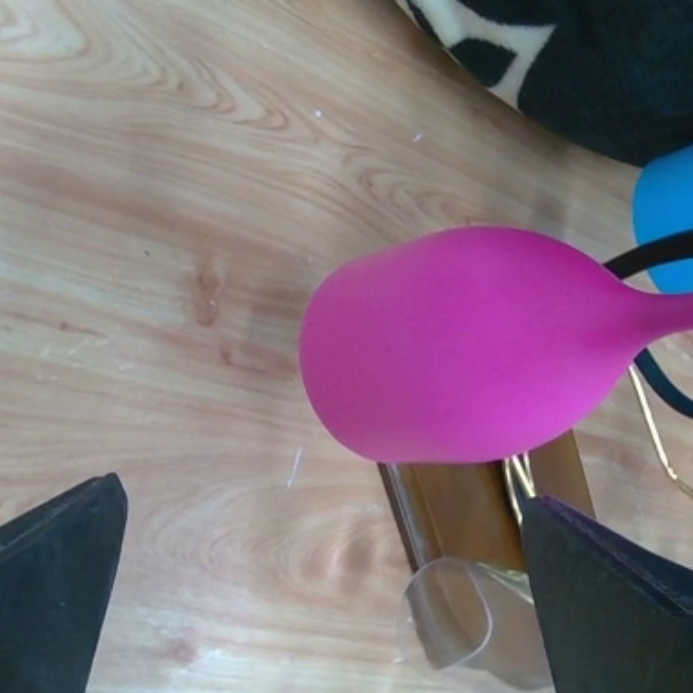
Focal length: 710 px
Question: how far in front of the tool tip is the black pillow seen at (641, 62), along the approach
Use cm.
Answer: 24 centimeters

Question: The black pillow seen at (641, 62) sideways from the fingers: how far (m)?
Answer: right 0.14 meters

